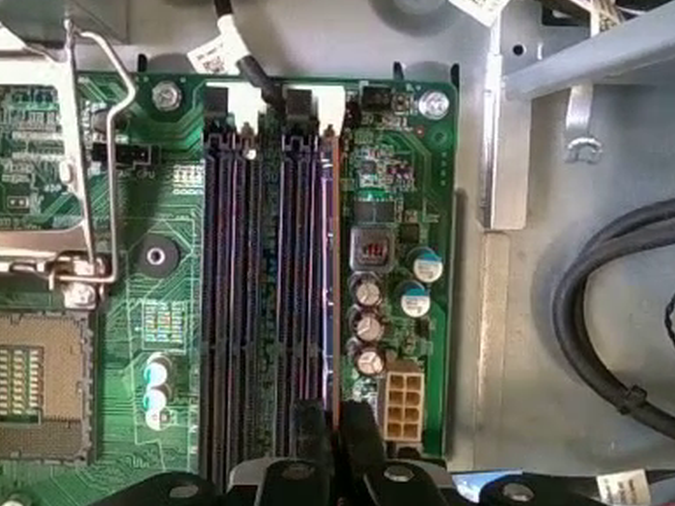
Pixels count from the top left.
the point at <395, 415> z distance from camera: 19 cm
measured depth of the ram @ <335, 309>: 18 cm
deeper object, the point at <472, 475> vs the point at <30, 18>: the point at <472, 475>
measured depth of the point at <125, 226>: 18 cm
